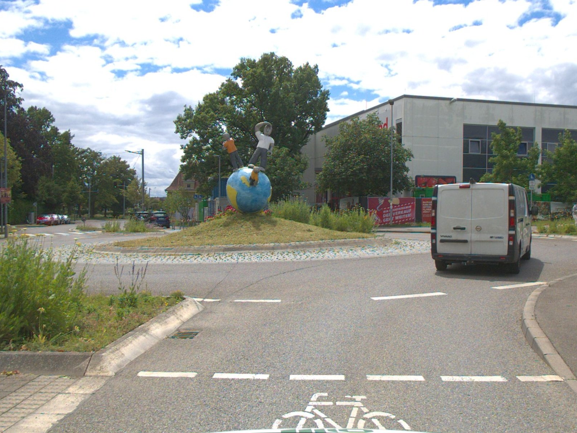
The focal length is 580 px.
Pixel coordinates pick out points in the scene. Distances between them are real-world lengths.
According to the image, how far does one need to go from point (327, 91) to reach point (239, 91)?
9.26m

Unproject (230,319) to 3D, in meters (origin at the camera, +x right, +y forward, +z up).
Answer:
(-0.78, 7.98, -1.34)

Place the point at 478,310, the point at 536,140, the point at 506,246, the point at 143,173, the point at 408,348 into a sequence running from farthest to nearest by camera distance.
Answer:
the point at 143,173
the point at 536,140
the point at 506,246
the point at 478,310
the point at 408,348

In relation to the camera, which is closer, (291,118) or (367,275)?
(367,275)

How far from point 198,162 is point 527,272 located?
169ft

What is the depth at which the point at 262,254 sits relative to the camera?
16970mm

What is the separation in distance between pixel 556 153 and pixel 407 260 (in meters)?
35.7

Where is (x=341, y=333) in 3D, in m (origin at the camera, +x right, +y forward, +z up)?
(0.64, 7.03, -1.35)

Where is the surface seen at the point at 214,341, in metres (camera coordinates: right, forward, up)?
(-0.85, 6.74, -1.38)

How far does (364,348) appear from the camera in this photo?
6.32 meters

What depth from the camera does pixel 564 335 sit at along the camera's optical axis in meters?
6.30

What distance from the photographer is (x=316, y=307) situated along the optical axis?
880cm

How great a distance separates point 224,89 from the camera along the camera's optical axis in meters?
63.7

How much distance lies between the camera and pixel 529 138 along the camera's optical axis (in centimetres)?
5148

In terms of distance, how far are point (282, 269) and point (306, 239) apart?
219 inches

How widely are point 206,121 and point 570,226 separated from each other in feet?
118

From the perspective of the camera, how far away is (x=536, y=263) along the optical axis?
14578 millimetres

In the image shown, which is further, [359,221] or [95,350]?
[359,221]

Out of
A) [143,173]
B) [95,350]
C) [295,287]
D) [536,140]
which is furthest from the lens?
[143,173]

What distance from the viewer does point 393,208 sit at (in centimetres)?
4130

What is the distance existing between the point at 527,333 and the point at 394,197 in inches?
1723

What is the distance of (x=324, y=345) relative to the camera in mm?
6550

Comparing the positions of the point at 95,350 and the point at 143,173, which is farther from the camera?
the point at 143,173
